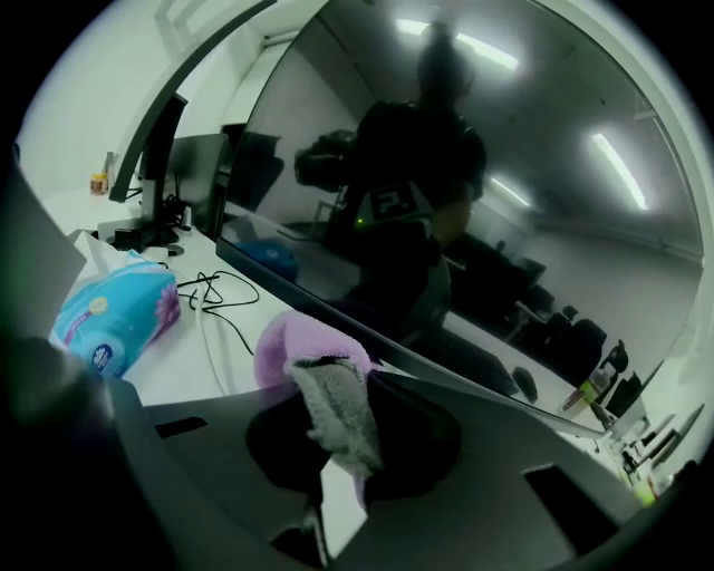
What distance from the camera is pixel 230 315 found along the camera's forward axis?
0.729ft

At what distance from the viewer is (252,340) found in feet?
0.687

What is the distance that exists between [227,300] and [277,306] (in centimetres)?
8.6

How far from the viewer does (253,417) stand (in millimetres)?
50

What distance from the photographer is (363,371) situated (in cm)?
10.2

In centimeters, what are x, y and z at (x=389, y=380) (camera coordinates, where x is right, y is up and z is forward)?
(1.7, -5.5, 9.1)

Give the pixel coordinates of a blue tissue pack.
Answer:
(112, 322)

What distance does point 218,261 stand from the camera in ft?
0.949

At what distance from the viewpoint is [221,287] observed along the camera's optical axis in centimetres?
24.9

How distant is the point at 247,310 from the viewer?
0.243m

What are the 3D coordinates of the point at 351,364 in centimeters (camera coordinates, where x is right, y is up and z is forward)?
(-0.5, -5.0, 10.3)

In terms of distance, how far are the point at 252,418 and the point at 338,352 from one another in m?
0.064

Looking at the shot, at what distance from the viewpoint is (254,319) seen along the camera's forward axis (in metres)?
0.238
